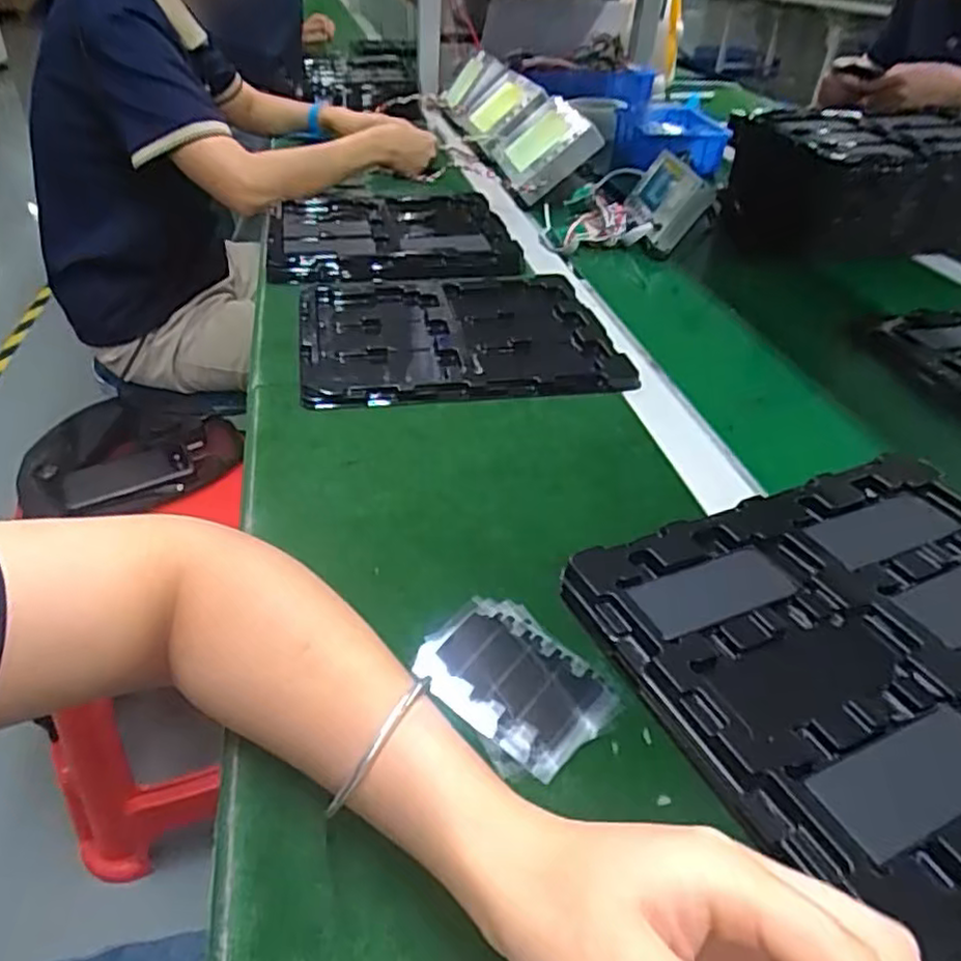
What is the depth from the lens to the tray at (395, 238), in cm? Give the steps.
Edge pixels: (266, 250), (518, 243)
Real size across the view: about 31.5 cm
Apparent size = sqrt((518 - 266)^2 + (250 - 243)^2) = 252 px
Focal length: about 710 px
Depth = focal length * real size / apparent size = 710 * 31.5 / 252 = 88.8 cm
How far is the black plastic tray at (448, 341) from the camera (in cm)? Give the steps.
Edge pixels: (298, 379), (632, 362)
Real size across the view: about 31.7 cm
Apparent size = sqrt((632 - 298)^2 + (379 - 362)^2) = 334 px
Depth = focal length * real size / apparent size = 710 * 31.7 / 334 = 67.4 cm
